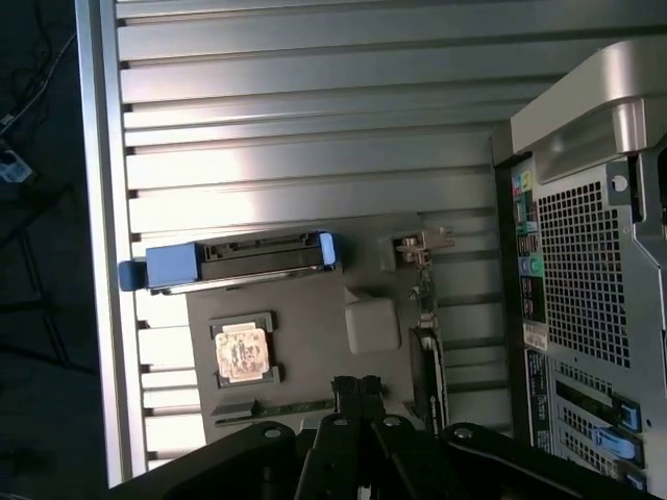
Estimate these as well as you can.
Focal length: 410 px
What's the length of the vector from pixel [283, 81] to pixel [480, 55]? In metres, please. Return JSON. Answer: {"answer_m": 0.183}
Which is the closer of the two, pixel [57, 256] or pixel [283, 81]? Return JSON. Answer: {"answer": "pixel [283, 81]"}
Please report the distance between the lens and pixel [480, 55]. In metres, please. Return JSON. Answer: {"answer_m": 0.374}
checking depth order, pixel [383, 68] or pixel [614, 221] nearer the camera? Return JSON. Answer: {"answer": "pixel [614, 221]"}
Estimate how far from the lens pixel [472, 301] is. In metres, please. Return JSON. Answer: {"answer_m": 0.375}
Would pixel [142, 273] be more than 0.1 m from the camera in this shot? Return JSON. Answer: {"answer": true}
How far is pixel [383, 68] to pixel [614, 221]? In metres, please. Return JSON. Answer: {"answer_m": 0.237}
